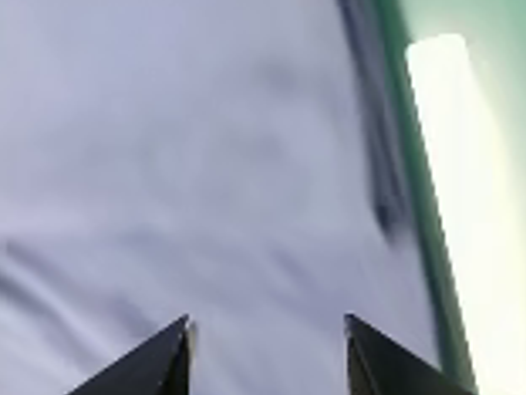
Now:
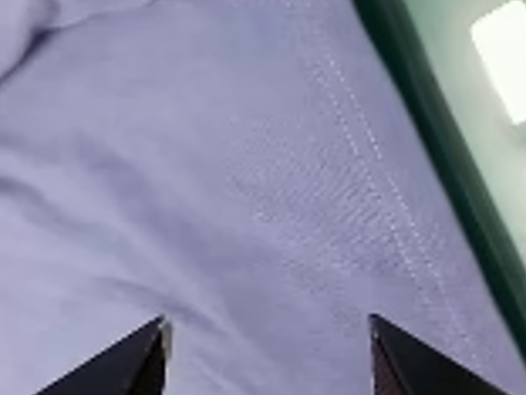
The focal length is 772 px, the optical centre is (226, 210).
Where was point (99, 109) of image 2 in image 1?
[148, 277]
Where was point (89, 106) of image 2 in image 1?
[138, 271]
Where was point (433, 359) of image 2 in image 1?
on the gripper
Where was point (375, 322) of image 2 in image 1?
on the gripper
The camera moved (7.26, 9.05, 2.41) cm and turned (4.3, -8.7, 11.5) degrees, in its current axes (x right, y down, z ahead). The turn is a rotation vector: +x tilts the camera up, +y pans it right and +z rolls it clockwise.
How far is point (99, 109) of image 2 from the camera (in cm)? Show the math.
Match in image 1: (148, 277)
Lens distortion: small
With the camera's turn undone = (148, 277) rotated by (-4.3, 8.7, -11.5) degrees = (285, 338)
Shift in y = 338 - 109 = 229 px
Pixels from centre = 338 - 210 = 128 px
Depth = (focal length * move down - pixels from centre * move ahead) / shift = (772 * 9.05 - 128 * 2.41) / 229 = (6986.6 - 308.48) / 229 = 6678.12 / 229 = 29.2 cm
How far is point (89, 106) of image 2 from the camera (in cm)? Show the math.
Match in image 1: (138, 271)
Lens distortion: small
With the camera's turn undone = (138, 271) rotated by (-4.3, 8.7, -11.5) degrees = (274, 334)
Shift in y = 334 - 106 = 228 px
Pixels from centre = 334 - 210 = 124 px
Depth = (focal length * move down - pixels from centre * move ahead) / shift = (772 * 9.05 - 124 * 2.41) / 228 = (6986.6 - 298.84) / 228 = 6687.76 / 228 = 29.3 cm
